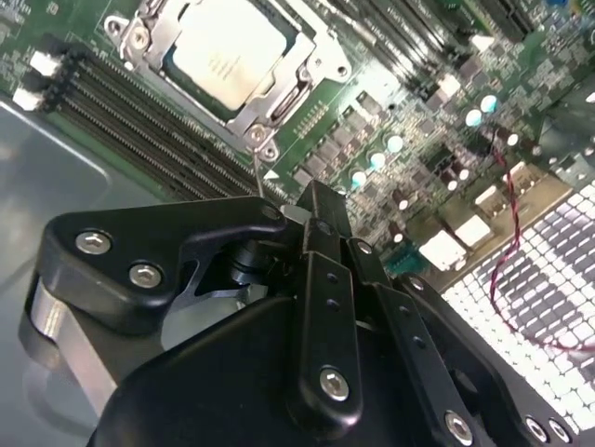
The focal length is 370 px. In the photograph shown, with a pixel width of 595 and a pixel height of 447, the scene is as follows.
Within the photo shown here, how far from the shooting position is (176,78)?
7.10 inches

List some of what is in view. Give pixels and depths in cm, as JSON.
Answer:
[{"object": "thin socket lever", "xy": [257, 173], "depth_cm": 20.9}]

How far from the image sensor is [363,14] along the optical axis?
0.559 feet

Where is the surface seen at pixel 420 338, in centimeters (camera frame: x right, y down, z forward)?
(2.9, 2.7, 8.5)

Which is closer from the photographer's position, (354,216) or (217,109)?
(217,109)

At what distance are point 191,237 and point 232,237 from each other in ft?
0.05

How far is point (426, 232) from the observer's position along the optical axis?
207mm

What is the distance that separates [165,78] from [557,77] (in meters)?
0.20

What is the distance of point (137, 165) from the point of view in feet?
0.68

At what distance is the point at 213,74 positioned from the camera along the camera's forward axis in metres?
0.18

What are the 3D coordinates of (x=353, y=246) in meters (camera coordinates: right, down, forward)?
(0.019, 0.008, 0.124)

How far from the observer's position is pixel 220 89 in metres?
0.18

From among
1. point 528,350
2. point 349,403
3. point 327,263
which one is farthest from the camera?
point 528,350

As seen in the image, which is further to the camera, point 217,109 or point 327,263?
point 217,109

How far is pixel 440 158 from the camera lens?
0.676 feet

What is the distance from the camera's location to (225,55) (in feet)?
0.57

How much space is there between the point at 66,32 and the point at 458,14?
0.597 ft

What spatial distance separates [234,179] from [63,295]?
0.484 ft
